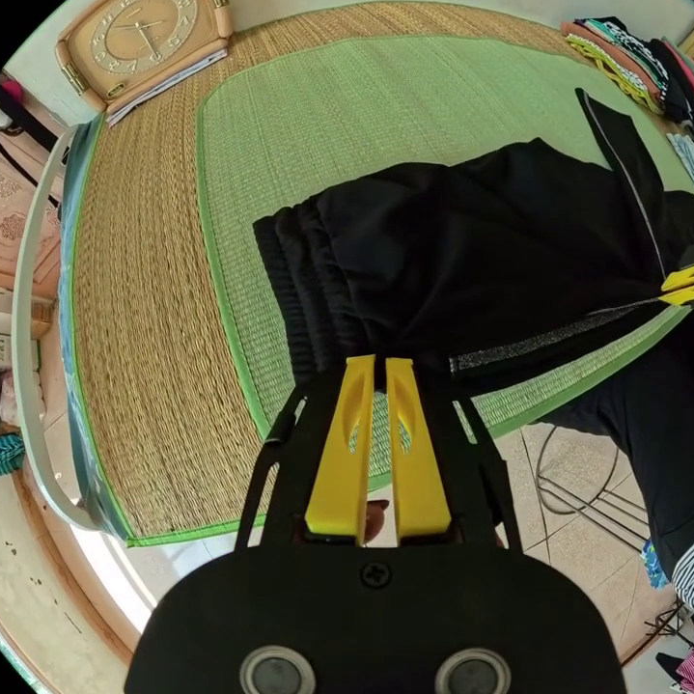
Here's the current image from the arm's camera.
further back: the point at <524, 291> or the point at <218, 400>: The point at <218, 400>
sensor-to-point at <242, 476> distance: 12.2 in
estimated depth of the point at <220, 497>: 12.2 in
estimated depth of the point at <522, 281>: 11.2 in
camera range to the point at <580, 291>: 11.0 in
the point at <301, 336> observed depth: 12.0 in
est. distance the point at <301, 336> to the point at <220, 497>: 9.5 in
